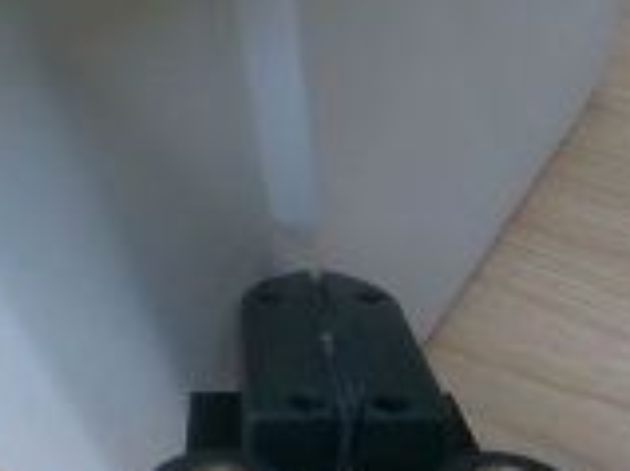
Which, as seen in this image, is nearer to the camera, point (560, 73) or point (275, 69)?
point (275, 69)

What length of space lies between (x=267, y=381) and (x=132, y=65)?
1.25 inches

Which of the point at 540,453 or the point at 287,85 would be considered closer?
the point at 287,85

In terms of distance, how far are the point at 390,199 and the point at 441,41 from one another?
0.072ft

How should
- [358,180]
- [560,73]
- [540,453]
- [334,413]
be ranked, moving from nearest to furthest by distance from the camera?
[334,413]
[358,180]
[540,453]
[560,73]

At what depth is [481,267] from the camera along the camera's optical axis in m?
0.180

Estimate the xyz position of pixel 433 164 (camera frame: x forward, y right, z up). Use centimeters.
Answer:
(13.5, 1.8, 1.1)

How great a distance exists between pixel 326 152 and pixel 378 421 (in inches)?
1.31

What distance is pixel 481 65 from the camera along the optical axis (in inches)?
5.48

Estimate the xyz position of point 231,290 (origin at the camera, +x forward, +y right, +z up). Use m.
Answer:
(0.097, -0.010, -0.006)

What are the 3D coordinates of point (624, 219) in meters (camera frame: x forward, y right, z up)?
(0.185, 0.063, 0.003)

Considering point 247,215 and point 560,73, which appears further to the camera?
point 560,73

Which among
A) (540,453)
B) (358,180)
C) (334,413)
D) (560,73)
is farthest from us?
(560,73)

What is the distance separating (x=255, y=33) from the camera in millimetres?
85

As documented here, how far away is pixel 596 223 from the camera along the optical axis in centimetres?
18.5

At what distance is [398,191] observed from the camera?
12.5 cm

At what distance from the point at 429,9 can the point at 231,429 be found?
5.6 cm

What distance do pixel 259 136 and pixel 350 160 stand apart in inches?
0.59

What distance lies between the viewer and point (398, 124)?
0.374ft

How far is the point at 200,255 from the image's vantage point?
0.296ft

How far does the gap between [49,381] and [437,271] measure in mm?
88

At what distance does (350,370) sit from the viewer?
0.278ft

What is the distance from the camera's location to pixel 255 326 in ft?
0.301
